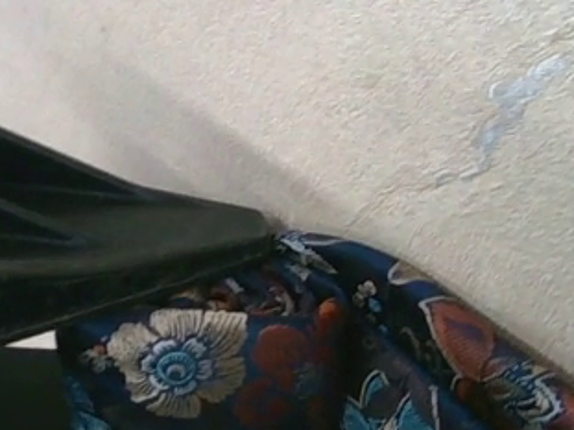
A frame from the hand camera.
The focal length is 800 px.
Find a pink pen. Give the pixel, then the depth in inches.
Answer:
pink pen not visible
I'm checking: the spot at x=45, y=215 further than 3 inches from the camera?
Answer:
yes
What's the depth of the dark navy floral fabric necktie at x=179, y=362 in this frame?
Answer:
roughly 5.4 inches
